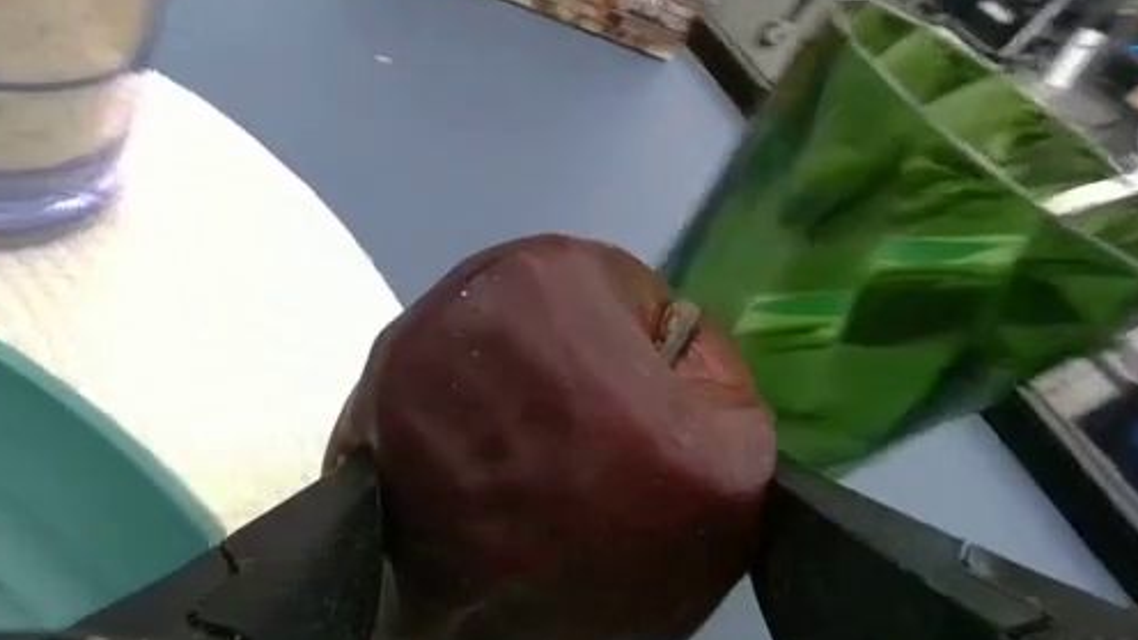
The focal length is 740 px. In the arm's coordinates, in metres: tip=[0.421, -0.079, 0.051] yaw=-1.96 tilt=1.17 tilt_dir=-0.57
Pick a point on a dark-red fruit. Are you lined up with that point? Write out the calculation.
Dark-red fruit: at (567, 498)
Where the gripper would land if lowered straight down: (557, 478)
Error right in the image ≈ -0.006 m
Error up in the image ≈ -0.012 m
Image right, in the arm's axes = (cos(yaw), sin(yaw)) = (cos(-1.96), sin(-1.96)) = (-0.379, -0.925)
Image up, in the arm's axes = (-sin(yaw), cos(yaw)) = (0.925, -0.379)
Move = error right · image right + error up · image up = -0.006 · (-0.379, -0.925) + (-0.012) · (0.925, -0.379) = (-0.009, 0.010) m
Target = tip + move = (0.421, -0.079) + (-0.009, 0.010) = (0.412, -0.069) m
Length of the move = √((-0.009)² + 0.010²) = 0.013 m
Lined up (within 0.02 m)? 0.013 < 0.02, so yes
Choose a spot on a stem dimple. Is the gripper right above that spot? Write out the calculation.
Stem dimple: at (682, 329)
Where the gripper would land if lowered straight down: (557, 478)
Error right in the image ≈ 0.008 m
Error up in the image ≈ 0.011 m
Image right, in the arm's axes = (cos(yaw), sin(yaw)) = (cos(-1.96), sin(-1.96)) = (-0.379, -0.925)
Image up, in the arm's axes = (-sin(yaw), cos(yaw)) = (0.925, -0.379)
Move = error right · image right + error up · image up = 0.008 · (-0.379, -0.925) + 0.011 · (0.925, -0.379) = (0.007, -0.012) m
Target = tip + move = (0.421, -0.079) + (0.007, -0.012) = (0.428, -0.091) m
Length of the move = √(0.007² + (-0.012)²) = 0.014 m
Lined up (within 0.02 m)? 0.014 < 0.02, so yes
